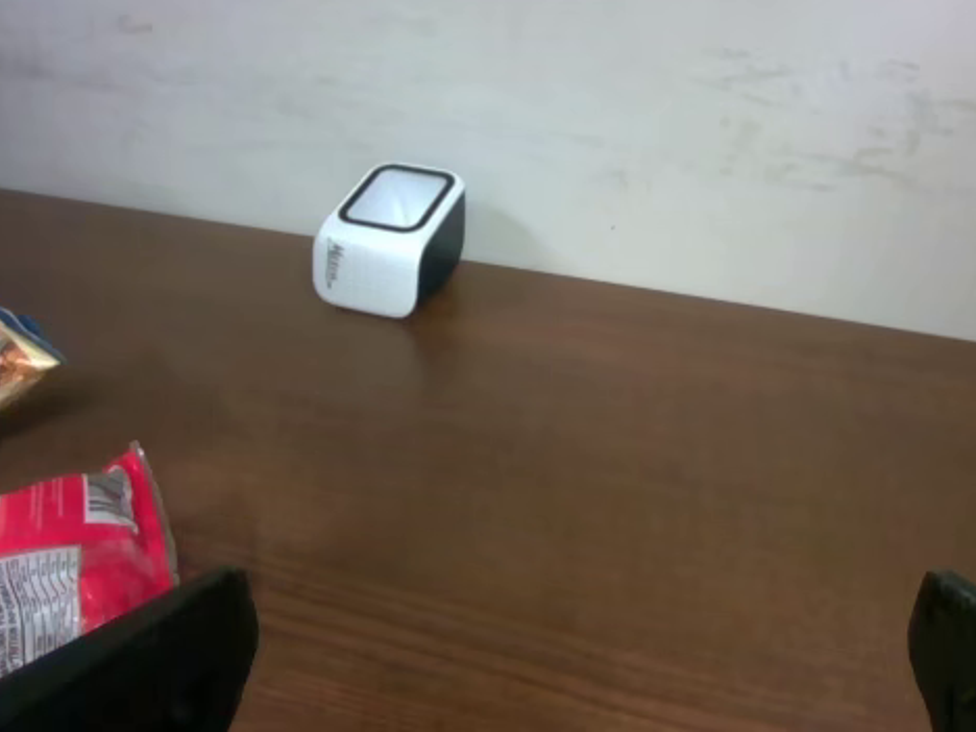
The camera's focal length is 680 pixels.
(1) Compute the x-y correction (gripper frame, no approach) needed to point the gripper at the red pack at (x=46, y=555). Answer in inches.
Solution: left 7.8 in, then down 3.9 in
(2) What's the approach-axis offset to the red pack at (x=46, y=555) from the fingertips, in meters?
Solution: 0.121 m
